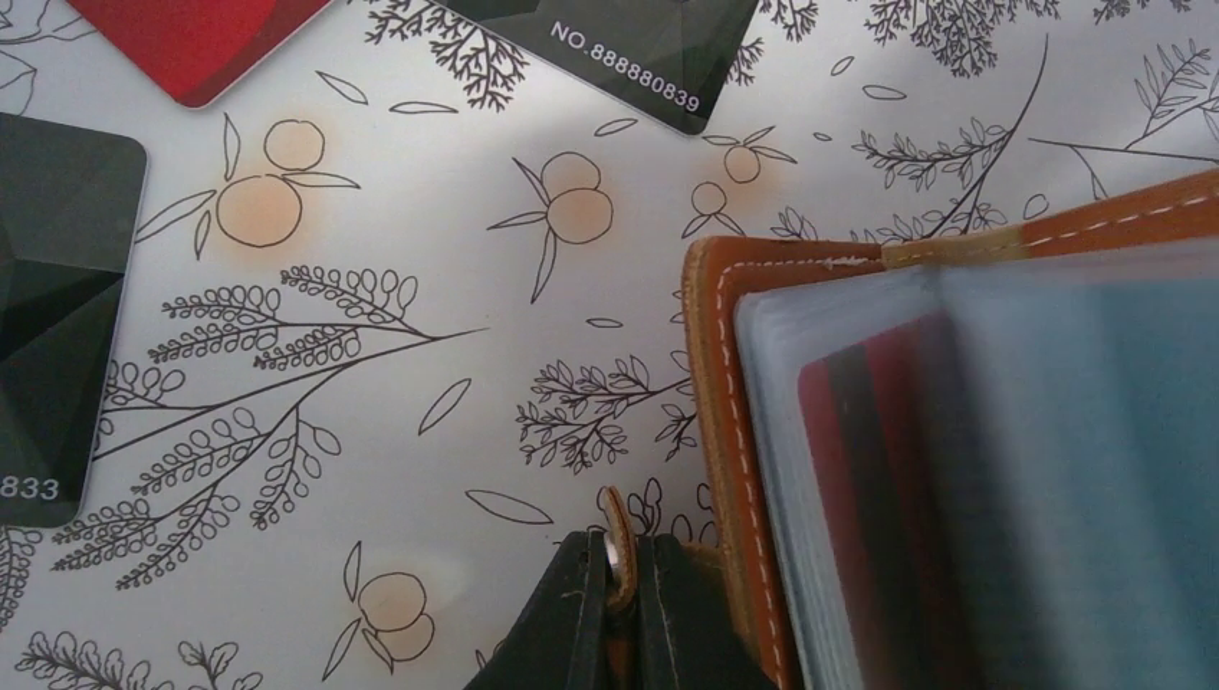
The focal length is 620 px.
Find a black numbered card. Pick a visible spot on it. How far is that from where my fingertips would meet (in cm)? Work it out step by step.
Where the fingertips would meet: at (624, 568), depth ~ 9.5 cm
Black numbered card: at (69, 168), depth ~ 8.4 cm
Forward = object depth - fingertip depth = 8.4 - 9.5 = -1.1 cm
Right of the fingertips ~ -7.6 cm
Down from the fingertips ~ -5.8 cm
Straight-line distance = sqrt(forward**2 + right**2 + down**2) = sqrt((-1.1)**2 + (-7.6)**2 + (-5.8)**2) = 9.6 cm
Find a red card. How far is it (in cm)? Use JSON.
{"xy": [191, 42], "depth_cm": 8.8}
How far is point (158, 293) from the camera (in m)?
0.086
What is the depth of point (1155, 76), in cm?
13.0
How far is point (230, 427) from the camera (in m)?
0.088
